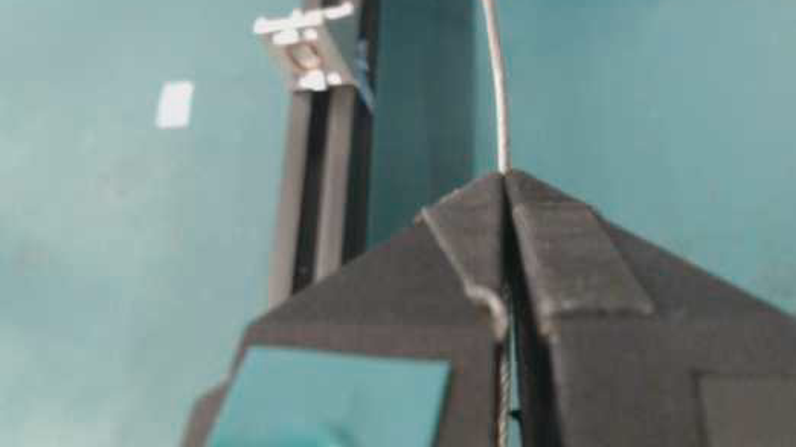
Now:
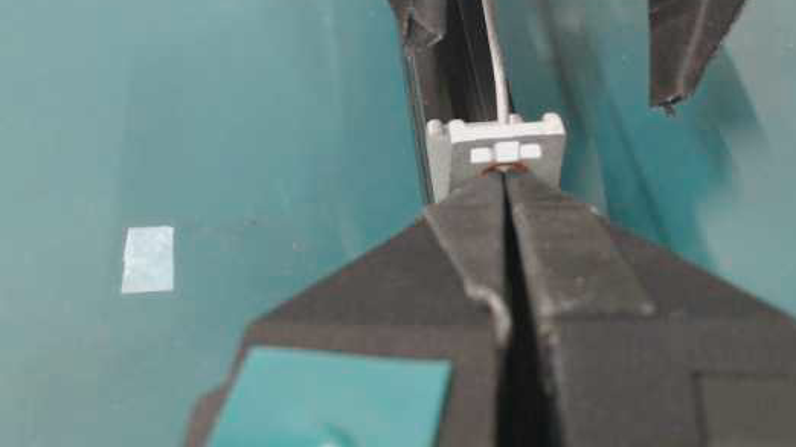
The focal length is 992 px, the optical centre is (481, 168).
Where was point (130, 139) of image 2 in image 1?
[176, 26]
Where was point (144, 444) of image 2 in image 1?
[158, 213]
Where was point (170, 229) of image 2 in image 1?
[189, 86]
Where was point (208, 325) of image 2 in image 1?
[202, 145]
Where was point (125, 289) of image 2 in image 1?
[160, 123]
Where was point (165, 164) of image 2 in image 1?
[194, 42]
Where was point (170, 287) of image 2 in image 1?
[185, 122]
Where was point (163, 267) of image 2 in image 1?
[182, 110]
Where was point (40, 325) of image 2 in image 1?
[112, 146]
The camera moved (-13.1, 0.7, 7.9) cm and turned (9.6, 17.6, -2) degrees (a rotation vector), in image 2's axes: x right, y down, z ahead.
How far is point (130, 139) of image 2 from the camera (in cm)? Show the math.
Match in image 1: (176, 26)
Lens distortion: small
Without the rotation = (176, 26) rotated by (-9.6, -17.6, 2) degrees = (-196, 167)
Parallax in x = -196 - 130 = -326 px
Pixels from centre = -196 - 481 = -677 px
Depth = (focal length * move right - pixels from centre * move ahead) / parallax = (992 * (-13.1) - (-677) * 7.9) / (-326) = (-12995.2 - (-5348.3)) / (-326) = -7646.9 / (-326) = 23.5 cm
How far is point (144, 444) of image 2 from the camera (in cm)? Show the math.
Match in image 1: (158, 213)
Lens distortion: small
Without the rotation = (158, 213) rotated by (-9.6, -17.6, 2) degrees = (-249, 387)
Parallax in x = -249 - 144 = -393 px
Pixels from centre = -249 - 481 = -730 px
Depth = (focal length * move right - pixels from centre * move ahead) / parallax = (992 * (-13.1) - (-730) * 7.9) / (-393) = (-12995.2 - (-5767)) / (-393) = -7228.2 / (-393) = 18.4 cm
